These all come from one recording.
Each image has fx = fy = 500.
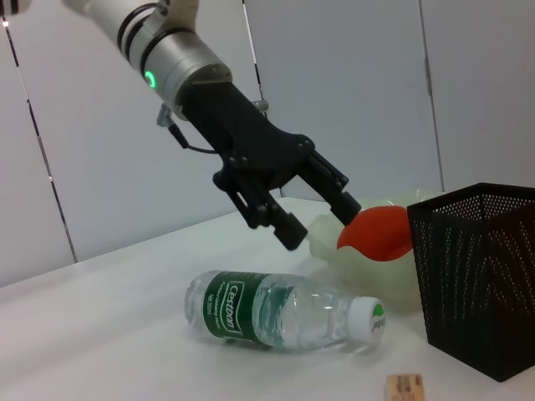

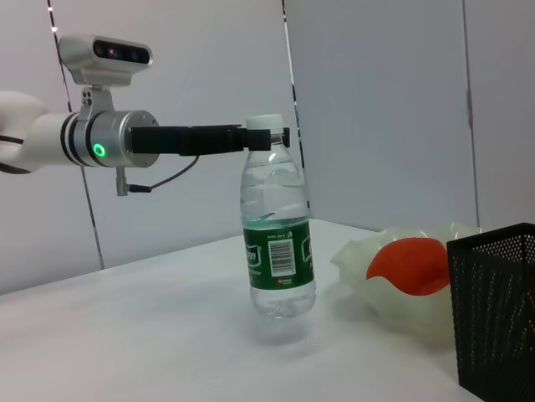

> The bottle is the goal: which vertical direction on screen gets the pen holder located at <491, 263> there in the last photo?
up
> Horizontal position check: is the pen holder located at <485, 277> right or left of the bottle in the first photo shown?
right
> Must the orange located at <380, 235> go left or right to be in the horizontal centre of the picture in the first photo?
left
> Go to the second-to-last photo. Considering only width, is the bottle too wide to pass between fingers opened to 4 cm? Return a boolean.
true
